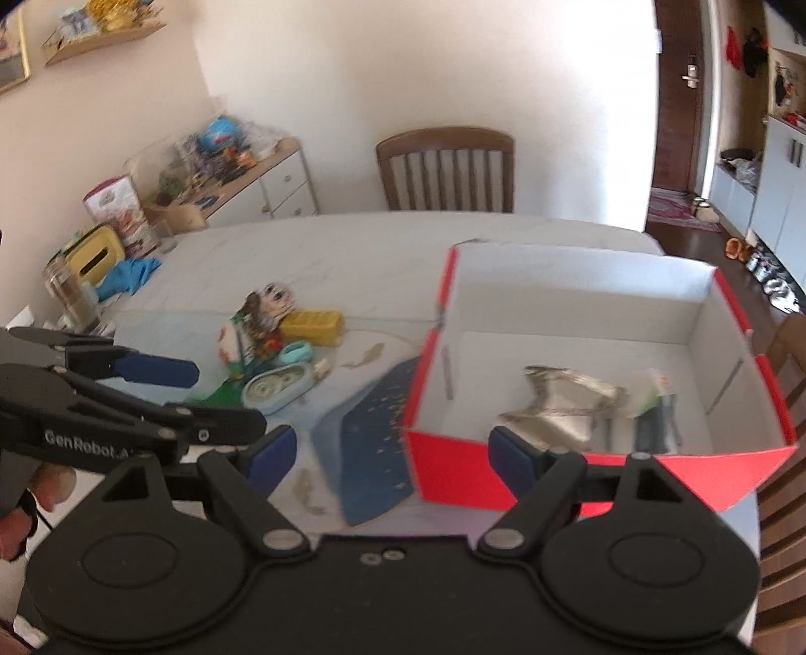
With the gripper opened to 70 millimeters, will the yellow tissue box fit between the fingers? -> Yes.
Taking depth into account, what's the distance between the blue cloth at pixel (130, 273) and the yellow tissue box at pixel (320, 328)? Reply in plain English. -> Close to 584 millimeters.
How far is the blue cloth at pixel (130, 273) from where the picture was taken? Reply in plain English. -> Around 675 millimeters.
